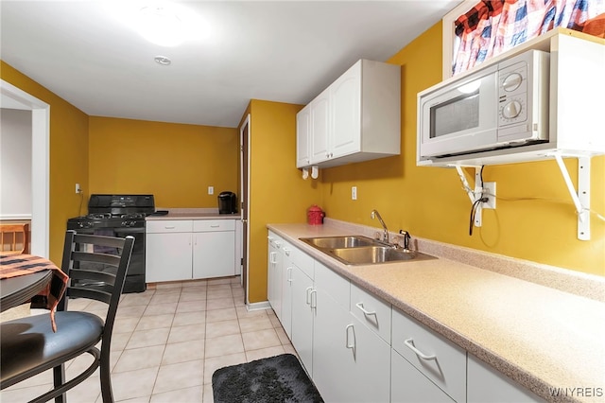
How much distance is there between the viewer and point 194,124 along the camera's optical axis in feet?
13.6

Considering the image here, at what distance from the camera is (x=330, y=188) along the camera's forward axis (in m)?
3.04

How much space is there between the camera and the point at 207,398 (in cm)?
167

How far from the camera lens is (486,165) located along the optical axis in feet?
4.31

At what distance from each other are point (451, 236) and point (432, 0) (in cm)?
125

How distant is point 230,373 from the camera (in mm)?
1878

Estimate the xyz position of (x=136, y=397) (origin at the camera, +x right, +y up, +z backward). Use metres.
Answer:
(-0.98, -1.16, -1.66)

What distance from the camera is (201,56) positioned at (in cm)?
206

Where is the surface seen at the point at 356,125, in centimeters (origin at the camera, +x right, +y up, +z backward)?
(36, 50, -186)

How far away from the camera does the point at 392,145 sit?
1.92 meters

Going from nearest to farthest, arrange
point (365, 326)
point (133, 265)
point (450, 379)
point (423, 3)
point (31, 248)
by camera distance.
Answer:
point (450, 379)
point (365, 326)
point (423, 3)
point (31, 248)
point (133, 265)

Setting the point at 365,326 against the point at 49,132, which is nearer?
the point at 365,326

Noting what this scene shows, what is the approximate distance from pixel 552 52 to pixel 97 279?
2.02 metres

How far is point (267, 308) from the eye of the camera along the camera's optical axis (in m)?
3.01

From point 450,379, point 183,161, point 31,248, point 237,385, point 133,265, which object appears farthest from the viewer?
point 183,161

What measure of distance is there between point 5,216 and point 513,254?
515cm

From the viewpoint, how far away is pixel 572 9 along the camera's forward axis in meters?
1.01

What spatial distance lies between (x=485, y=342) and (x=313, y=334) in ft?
3.96

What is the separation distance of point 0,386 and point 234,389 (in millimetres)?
1142

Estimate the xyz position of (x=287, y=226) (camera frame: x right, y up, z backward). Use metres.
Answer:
(-0.15, -0.25, -2.84)

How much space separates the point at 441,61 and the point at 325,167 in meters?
1.61

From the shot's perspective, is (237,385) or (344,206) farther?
(344,206)

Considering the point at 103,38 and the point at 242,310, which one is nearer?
the point at 103,38
